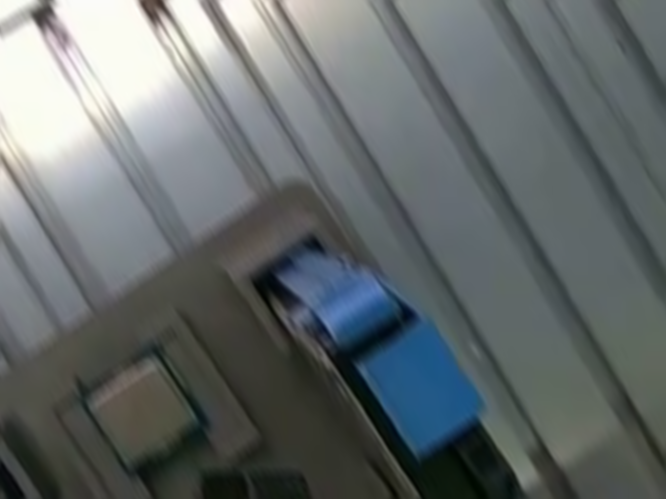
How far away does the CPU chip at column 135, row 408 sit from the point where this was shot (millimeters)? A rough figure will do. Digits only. 354
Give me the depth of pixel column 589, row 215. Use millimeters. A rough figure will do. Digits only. 403
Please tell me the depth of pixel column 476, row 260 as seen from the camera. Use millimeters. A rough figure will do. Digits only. 396
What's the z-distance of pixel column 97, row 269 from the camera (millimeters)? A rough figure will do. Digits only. 368
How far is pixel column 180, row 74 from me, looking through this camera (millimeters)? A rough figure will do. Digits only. 371
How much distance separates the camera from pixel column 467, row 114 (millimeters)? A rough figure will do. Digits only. 391
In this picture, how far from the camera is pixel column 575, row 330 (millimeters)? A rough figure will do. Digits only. 408
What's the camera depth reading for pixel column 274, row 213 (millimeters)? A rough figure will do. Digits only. 371
